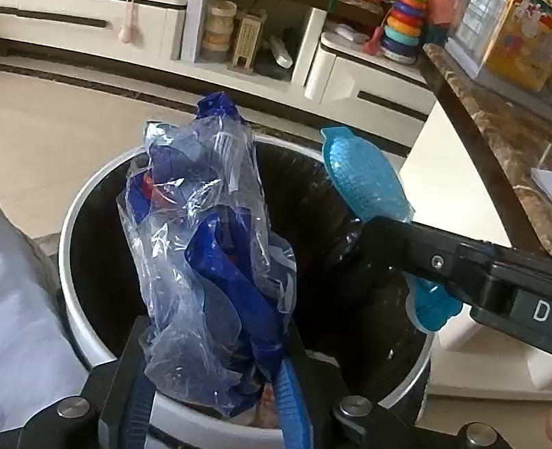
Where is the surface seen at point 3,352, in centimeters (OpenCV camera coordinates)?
(-11.6, 5.7, 14.8)

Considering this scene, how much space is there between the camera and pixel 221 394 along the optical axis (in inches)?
4.16

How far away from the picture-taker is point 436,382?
68.4 cm

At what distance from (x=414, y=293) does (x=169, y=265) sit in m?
0.113

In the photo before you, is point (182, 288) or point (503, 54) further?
point (503, 54)

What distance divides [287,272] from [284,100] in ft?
3.976

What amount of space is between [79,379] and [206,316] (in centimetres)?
9.1

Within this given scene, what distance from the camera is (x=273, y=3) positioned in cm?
127.0

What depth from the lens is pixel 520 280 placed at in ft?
0.354

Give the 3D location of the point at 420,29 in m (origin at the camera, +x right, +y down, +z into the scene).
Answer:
(0.439, -0.560, 1.092)

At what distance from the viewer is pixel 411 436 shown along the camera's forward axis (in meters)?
0.078

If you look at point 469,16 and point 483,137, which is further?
point 469,16

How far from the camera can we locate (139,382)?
0.293ft

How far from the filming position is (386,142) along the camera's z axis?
1312 mm

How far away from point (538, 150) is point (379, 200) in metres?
0.635

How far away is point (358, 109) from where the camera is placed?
124.6 cm

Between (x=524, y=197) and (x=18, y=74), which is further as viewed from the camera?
(x=18, y=74)

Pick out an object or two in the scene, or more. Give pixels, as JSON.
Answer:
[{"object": "crumpled blue-and-clear plastic bag", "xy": [215, 259]}, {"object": "black liner", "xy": [99, 320]}]
